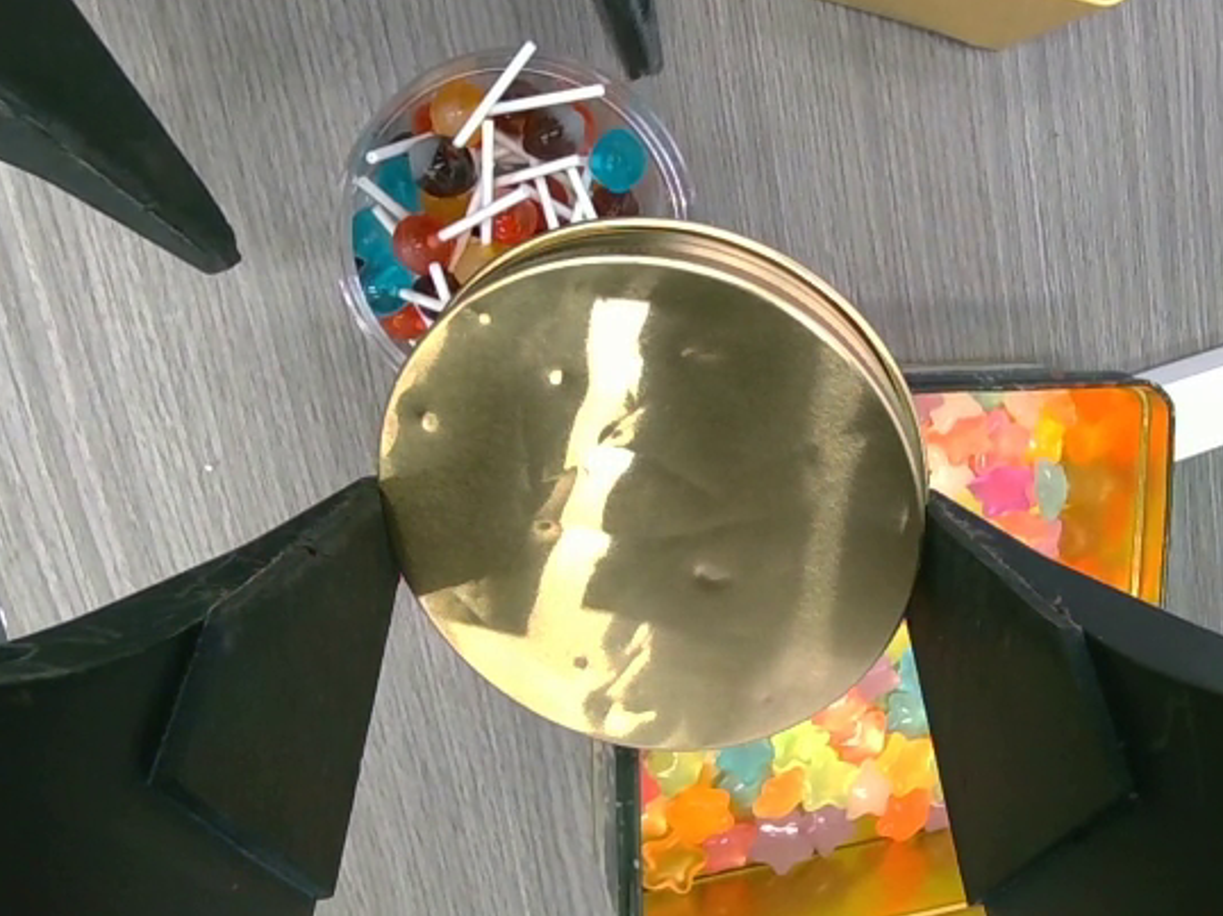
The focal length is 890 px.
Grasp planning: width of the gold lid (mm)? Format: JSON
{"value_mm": 79}
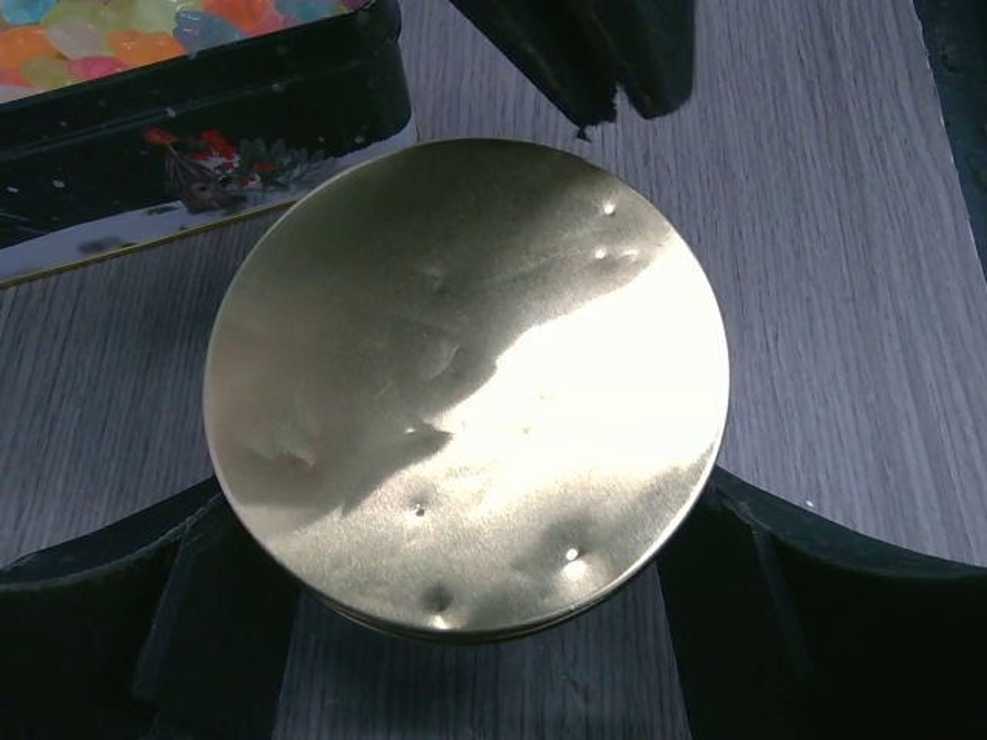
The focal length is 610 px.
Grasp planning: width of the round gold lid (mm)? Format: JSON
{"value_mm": 79}
